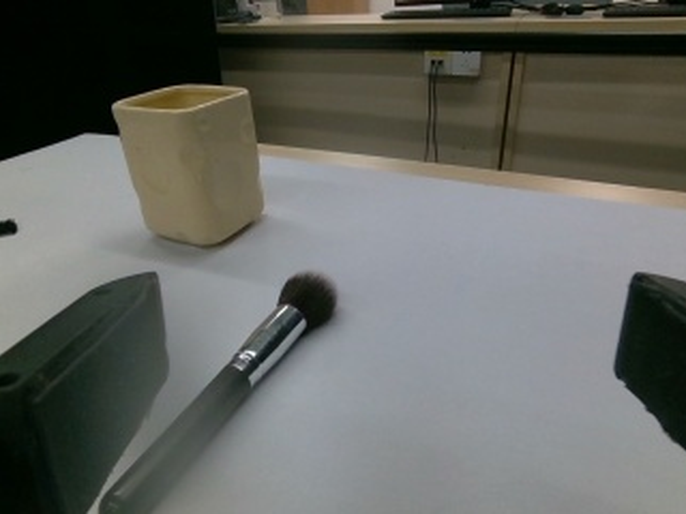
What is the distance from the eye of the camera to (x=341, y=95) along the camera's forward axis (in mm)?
1633

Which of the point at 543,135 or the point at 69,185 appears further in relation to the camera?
the point at 543,135

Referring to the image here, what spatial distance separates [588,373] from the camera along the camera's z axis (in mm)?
233

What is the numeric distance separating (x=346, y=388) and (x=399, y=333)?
51mm

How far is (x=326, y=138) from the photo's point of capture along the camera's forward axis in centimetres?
173.3

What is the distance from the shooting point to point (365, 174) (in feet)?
1.606

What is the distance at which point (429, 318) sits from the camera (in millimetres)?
279

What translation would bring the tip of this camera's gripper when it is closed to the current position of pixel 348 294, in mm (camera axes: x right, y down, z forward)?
(-7, 18, 193)

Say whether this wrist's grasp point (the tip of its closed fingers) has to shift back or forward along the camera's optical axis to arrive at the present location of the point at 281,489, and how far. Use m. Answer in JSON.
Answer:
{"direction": "forward", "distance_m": 0.077}

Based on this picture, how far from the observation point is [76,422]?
2.43 inches

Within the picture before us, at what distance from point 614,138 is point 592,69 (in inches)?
8.34

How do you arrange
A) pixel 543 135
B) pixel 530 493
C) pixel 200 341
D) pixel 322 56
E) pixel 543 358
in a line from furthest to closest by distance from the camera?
pixel 322 56 > pixel 543 135 > pixel 200 341 > pixel 543 358 > pixel 530 493

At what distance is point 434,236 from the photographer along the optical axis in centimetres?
36.6

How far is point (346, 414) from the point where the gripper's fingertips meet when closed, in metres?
0.128

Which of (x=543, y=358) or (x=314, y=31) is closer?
(x=543, y=358)

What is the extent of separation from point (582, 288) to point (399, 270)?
118mm

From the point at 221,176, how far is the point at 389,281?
14.7 centimetres

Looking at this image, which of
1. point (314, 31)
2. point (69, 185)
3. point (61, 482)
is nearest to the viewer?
point (61, 482)

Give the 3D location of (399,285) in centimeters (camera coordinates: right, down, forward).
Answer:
(3.8, 1.9, 31.0)

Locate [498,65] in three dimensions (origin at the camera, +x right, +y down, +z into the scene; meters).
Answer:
(0.469, -0.580, 1.395)

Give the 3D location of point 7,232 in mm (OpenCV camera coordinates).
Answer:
(-296, -22, 412)

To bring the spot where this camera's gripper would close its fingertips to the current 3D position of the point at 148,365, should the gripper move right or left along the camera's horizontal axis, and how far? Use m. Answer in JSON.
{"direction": "left", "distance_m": 0.044}

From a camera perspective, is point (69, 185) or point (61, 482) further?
point (69, 185)

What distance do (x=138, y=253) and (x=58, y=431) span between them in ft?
1.099

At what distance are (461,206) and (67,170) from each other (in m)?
0.463

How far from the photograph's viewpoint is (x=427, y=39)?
3.523 ft

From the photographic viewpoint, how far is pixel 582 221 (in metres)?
0.377
